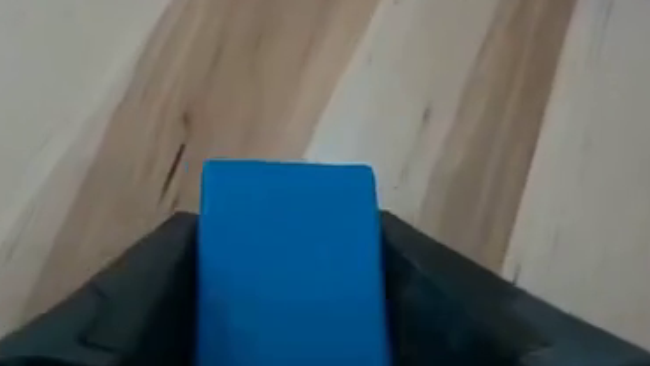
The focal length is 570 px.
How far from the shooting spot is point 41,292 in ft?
0.317

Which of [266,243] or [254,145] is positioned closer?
[266,243]

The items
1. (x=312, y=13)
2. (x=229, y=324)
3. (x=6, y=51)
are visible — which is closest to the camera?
(x=229, y=324)

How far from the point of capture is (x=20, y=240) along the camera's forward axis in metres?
0.099

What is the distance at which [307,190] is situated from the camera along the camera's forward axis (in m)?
0.096

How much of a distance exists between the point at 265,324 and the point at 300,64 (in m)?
0.061

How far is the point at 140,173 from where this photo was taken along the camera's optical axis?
0.108 m

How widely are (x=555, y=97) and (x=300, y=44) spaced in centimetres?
5.8

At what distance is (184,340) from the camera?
8.4 centimetres

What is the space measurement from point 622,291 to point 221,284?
0.080 meters

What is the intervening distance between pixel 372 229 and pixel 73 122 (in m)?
0.063

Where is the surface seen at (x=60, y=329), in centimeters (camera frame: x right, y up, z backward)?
(-2.9, -1.6, -6.0)

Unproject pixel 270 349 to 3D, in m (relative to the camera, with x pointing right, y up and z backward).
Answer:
(-0.008, -0.025, -0.087)

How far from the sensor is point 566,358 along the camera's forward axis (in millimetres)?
63

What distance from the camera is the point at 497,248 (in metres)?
0.119

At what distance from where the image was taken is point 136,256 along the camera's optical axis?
8.1 centimetres

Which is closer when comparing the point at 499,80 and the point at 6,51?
the point at 6,51

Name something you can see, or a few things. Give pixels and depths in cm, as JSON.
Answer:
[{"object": "blue block", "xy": [291, 282], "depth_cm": 9.1}]
